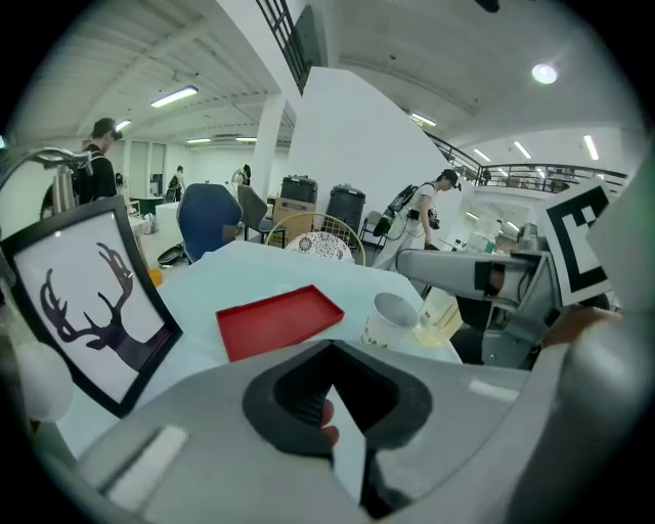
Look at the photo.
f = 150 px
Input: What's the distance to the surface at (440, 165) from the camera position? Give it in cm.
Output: 248.6 cm
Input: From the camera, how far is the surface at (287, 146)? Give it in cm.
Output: 383.5 cm
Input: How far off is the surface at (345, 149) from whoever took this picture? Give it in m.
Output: 2.486 m
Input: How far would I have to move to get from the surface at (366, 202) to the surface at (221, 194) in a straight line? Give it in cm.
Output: 256.6 cm
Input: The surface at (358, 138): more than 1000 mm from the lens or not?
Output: yes
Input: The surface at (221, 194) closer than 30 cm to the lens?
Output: no
